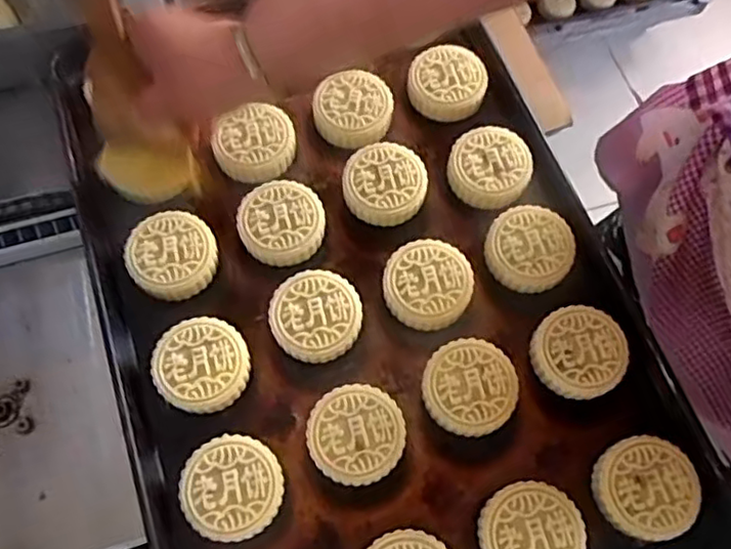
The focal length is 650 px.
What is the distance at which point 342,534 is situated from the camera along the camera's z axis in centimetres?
47.5

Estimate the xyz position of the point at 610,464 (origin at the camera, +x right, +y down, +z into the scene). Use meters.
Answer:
(0.178, 0.138, 0.471)

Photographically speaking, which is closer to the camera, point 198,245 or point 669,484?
point 669,484

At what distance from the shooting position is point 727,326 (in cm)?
57.1

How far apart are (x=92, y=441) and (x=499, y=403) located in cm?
32.1

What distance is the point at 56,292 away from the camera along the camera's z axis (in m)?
0.576

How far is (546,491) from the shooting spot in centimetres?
46.3

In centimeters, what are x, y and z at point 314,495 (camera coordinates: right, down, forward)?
(-3.8, 16.4, 48.0)

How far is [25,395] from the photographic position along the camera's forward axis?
534mm

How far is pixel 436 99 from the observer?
59.0 cm

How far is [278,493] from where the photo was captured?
1.524ft

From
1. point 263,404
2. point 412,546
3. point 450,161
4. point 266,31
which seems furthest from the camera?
point 450,161

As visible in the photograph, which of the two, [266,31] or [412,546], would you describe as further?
[412,546]

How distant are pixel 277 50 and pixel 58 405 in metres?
0.338

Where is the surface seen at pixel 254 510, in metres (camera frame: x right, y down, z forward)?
(-0.078, 0.166, 0.455)

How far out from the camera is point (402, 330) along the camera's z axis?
53.0 cm

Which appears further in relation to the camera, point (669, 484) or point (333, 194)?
point (333, 194)

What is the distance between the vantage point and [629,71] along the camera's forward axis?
156.6 centimetres

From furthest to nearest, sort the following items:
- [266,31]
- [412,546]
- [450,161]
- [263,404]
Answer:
[450,161] > [263,404] > [412,546] > [266,31]

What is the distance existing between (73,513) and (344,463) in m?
0.213

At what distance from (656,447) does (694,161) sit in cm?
21.9

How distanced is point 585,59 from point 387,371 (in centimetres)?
108.9

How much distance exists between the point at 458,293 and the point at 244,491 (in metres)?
0.219
